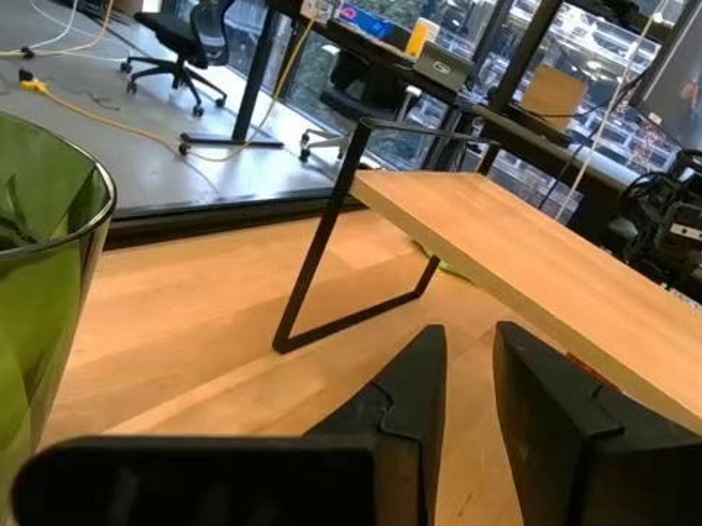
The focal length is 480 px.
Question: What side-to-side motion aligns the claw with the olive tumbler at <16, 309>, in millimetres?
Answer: 111 millimetres left, approximately.

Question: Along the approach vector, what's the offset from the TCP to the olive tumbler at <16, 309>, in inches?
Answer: The olive tumbler at <16, 309> is 0.4 inches ahead.

